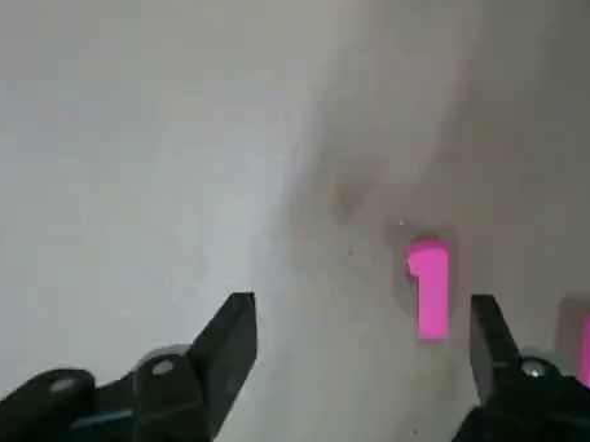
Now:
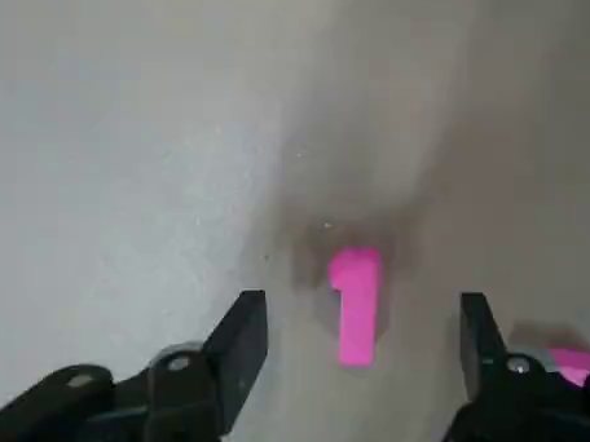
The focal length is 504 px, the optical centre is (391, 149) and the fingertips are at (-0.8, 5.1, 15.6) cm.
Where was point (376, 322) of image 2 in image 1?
[449, 301]
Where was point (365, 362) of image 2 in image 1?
[441, 336]
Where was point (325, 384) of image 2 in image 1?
[406, 358]
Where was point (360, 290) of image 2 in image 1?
[433, 275]
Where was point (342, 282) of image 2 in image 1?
[417, 269]
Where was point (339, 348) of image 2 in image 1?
[418, 325]
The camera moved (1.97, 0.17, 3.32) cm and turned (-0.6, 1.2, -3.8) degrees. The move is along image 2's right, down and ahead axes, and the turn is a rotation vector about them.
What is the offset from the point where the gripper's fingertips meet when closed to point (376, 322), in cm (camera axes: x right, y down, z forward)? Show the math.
Same point in image 1: (449, 301)
Lens distortion: small
With the camera's turn undone = (449, 301) rotated by (0.6, -1.2, 3.8) degrees = (428, 298)
Parallax in x = 428 − 376 = 52 px
Pixels from centre = 428 − 391 = 37 px
Depth = (focal length × move right − pixels from centre × move ahead) / parallax = (504 × 1.97 − 37 × 3.32) / 52 = (992.88 − 122.84) / 52 = 870.04 / 52 = 16.7 cm
Right of the camera = (x − centre x) × depth / focal length = (376 − 391) × 16.7 / 504 = -0.5 cm
Down from the camera = (y − centre y) × depth / focal length = (322 − 149) × 16.7 / 504 = 5.7 cm
Offset = (right, down, depth) − fingertips = (-0.5, 5.7, 16.7) − (-0.8, 5.1, 15.6) = (0.3, 0.6, 1.1) cm
Between the fingers? maybe
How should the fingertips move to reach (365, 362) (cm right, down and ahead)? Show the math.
Same point in image 1: (441, 336)
Lens distortion: small
With the camera's turn undone = (441, 336) rotated by (0.6, -1.2, 3.8) degrees = (418, 332)
Parallax in x = 418 − 365 = 53 px
Pixels from centre = 418 − 391 = 27 px
Depth = (focal length × move right − pixels from centre × move ahead) / parallax = (504 × 1.97 − 27 × 3.32) / 53 = (992.88 − 89.64) / 53 = 903.24 / 53 = 17.0 cm
Right of the camera = (x − centre x) × depth / focal length = (365 − 391) × 17.0 / 504 = -0.9 cm
Down from the camera = (y − centre y) × depth / focal length = (362 − 149) × 17.0 / 504 = 7.2 cm
Offset = (right, down, depth) − fingertips = (-0.9, 7.2, 17.0) − (-0.8, 5.1, 15.6) = (-0.1, 2.1, 1.4) cm
Between the fingers? no
